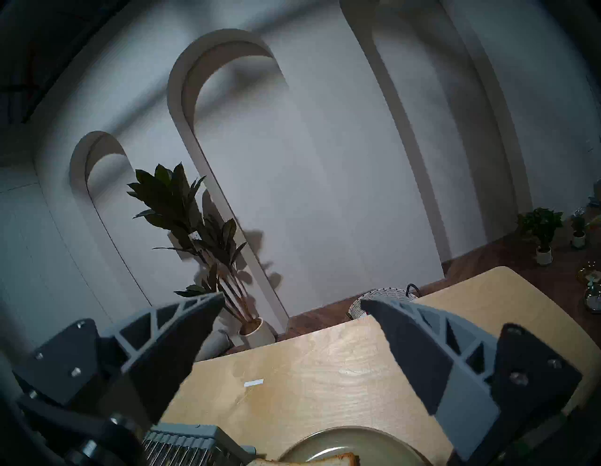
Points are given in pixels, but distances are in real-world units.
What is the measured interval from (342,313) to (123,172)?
86.27 inches

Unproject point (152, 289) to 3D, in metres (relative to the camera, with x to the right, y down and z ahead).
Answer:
(-1.419, 0.555, 2.110)

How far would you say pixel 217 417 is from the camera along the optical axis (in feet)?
1.198

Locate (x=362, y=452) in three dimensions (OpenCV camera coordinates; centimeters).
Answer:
(7.4, 25.1, 21.7)

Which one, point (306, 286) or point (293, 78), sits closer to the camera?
point (293, 78)

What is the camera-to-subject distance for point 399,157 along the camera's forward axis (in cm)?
137.5

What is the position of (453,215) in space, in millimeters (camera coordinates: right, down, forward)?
(1169, -129, 1607)

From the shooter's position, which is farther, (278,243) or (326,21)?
(278,243)

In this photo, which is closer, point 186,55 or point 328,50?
point 328,50

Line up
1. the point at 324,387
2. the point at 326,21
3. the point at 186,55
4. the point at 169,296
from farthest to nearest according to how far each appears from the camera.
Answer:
the point at 169,296, the point at 186,55, the point at 326,21, the point at 324,387

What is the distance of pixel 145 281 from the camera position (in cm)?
209.5

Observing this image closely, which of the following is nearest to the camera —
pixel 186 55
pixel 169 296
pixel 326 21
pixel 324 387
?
pixel 324 387

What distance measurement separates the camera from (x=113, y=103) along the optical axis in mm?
1466

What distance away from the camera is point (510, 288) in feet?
1.087

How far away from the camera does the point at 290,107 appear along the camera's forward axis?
60.28 inches

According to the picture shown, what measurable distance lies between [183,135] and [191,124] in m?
0.189

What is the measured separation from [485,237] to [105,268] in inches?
128.75

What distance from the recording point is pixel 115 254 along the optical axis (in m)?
2.005

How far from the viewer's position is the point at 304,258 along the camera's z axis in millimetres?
1838

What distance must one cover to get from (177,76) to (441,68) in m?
1.855

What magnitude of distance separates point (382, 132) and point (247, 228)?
1.189 metres

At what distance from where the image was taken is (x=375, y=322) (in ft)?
1.404

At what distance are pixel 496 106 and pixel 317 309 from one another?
6.729ft
